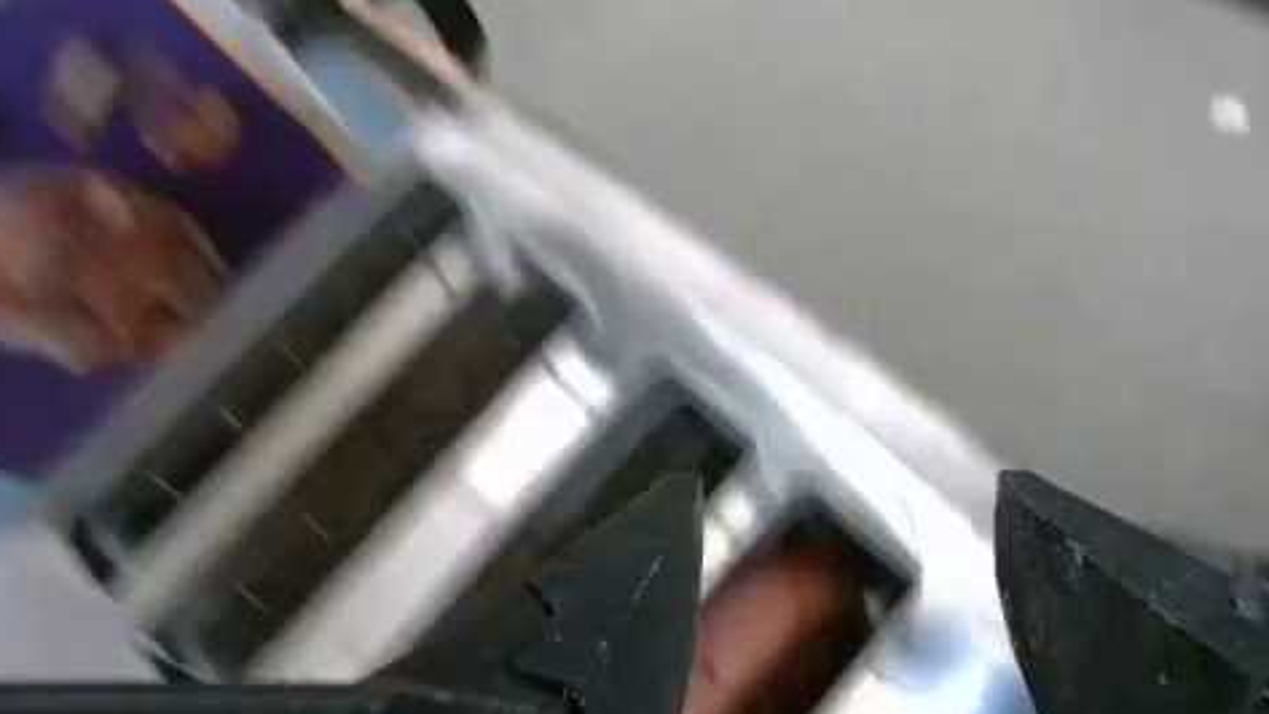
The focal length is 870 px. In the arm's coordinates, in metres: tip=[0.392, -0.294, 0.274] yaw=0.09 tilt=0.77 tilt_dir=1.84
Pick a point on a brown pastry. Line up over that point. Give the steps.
Brown pastry: pixel (63, 261)
Spot straight below the gripper: (877, 596)
Error right in the image: about -0.282 m
Error up in the image: about 0.123 m
Image right, in the arm's axes = (cos(yaw), sin(yaw)) = (cos(0.09), sin(0.09)) = (0.996, 0.090)
Image up, in the arm's axes = (-sin(yaw), cos(yaw)) = (-0.090, 0.996)
Move = error right * image right + error up * image up = -0.282 * (0.996, 0.090) + 0.123 * (-0.090, 0.996) = (-0.292, 0.097) m
New position = tip + move = (0.392, -0.294) + (-0.292, 0.097) = (0.100, -0.197) m
Length of the move = sqrt((-0.292)^2 + 0.097^2) = 0.308 m
Lined up to begin with (within 0.02 m)? 0.308 >= 0.02, so no
